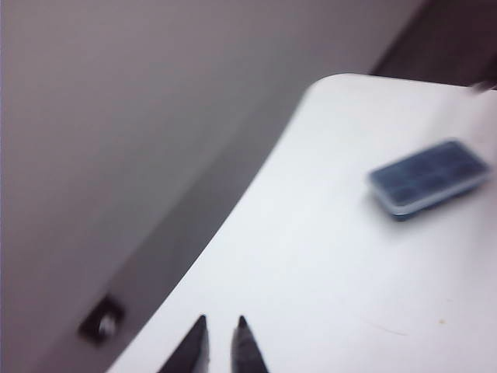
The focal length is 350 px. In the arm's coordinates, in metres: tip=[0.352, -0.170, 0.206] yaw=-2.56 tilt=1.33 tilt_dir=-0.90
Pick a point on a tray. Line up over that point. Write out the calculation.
Tray: at (429, 177)
Spot straight below the gripper: below the picture
Error right in the picture ≈ 0.129 m
Error up in the picture ≈ 0.243 m
Picture right, in the arm's axes = (cos(yaw), sin(yaw)) = (cos(-2.56), sin(-2.56)) = (-0.836, -0.549)
Picture up, in the arm's axes = (-sin(yaw), cos(yaw)) = (0.549, -0.836)
Move = error right * picture right + error up * picture up = 0.129 * (-0.836, -0.549) + 0.243 * (0.549, -0.836) = (0.026, -0.274) m
New position = tip + move = (0.352, -0.170) + (0.026, -0.274) = (0.378, -0.444) m
Length of the move = sqrt(0.026^2 + (-0.274)^2) = 0.275 m
Lined up before the move (within 0.02 m)? 0.275 >= 0.02, so no
